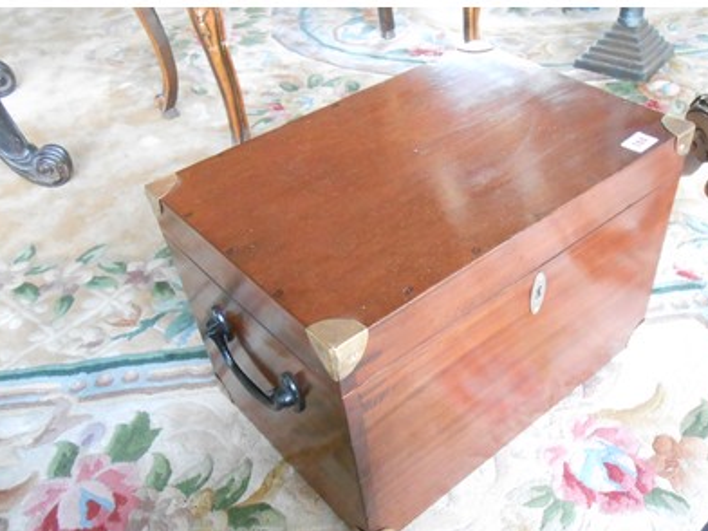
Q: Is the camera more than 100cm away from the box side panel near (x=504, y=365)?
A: nope
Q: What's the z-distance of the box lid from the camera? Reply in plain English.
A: Relative to the camera, the box lid sits at a depth of 74.5cm.
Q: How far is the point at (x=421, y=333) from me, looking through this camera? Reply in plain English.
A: Seen from the camera, the point at (x=421, y=333) lies at a depth of 68.8cm.
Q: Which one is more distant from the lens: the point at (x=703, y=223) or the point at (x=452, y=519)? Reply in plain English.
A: In this photo, of the point at (x=703, y=223) and the point at (x=452, y=519), the more distant one is the point at (x=703, y=223).
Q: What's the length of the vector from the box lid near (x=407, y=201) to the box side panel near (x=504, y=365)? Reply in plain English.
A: Measured in 3D, the distance from the box lid near (x=407, y=201) to the box side panel near (x=504, y=365) is 17.5cm.
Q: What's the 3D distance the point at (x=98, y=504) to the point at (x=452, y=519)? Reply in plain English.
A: The segment joining the point at (x=98, y=504) and the point at (x=452, y=519) has a length of 35.8cm.
